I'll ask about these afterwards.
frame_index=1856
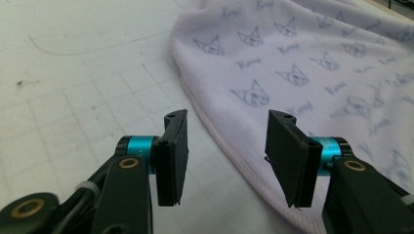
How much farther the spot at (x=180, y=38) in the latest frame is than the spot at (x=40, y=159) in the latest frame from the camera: 6.6cm.
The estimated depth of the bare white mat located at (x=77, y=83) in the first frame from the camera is 14.8cm.
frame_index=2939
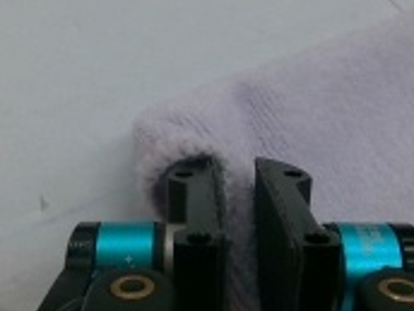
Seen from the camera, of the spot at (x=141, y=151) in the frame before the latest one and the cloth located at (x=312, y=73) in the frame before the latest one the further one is the cloth located at (x=312, y=73) in the frame before the latest one.
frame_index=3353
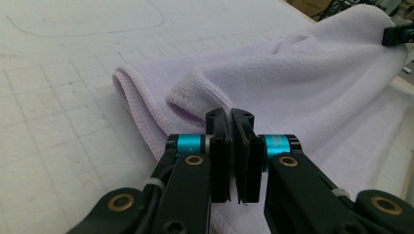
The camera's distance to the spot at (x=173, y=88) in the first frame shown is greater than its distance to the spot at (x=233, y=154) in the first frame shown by 2.6cm.
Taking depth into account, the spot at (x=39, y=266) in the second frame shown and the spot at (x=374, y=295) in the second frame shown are 6.7cm apart.
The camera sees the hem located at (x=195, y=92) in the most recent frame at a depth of 10.9cm.
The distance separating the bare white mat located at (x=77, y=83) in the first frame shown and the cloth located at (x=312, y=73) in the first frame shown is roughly 19.9cm.
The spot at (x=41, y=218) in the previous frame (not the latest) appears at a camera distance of 11.1cm.
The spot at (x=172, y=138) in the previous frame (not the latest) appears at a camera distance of 10.3cm.
